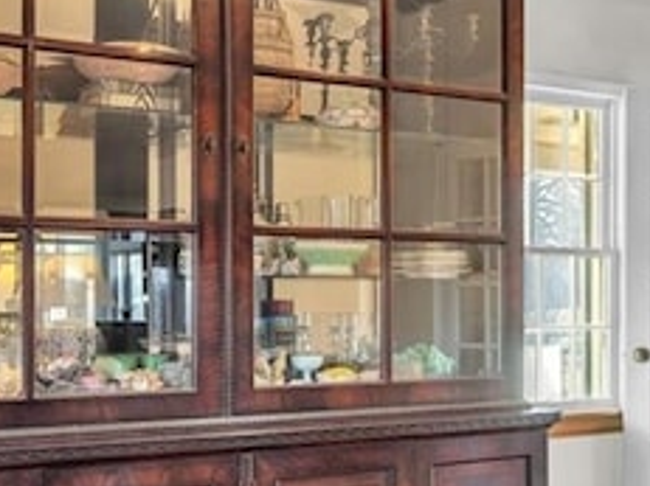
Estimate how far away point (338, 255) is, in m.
3.537
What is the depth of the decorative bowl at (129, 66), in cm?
320.1
